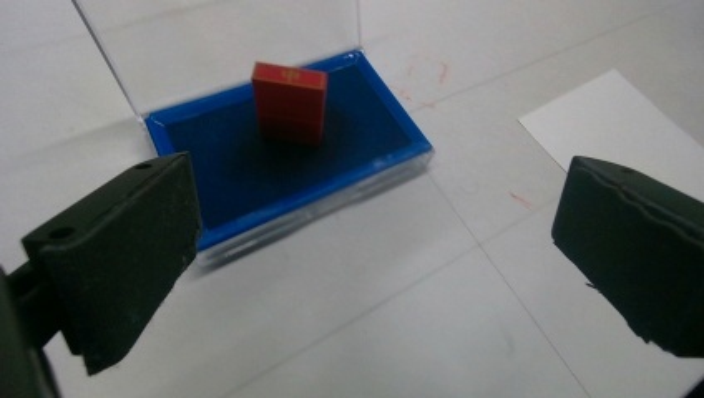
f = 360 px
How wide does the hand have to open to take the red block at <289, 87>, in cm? Around 3.2 cm across.
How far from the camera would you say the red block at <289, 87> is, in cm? I'd estimate 15.8 cm.
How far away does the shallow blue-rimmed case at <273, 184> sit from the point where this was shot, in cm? Its depth is about 17.9 cm.
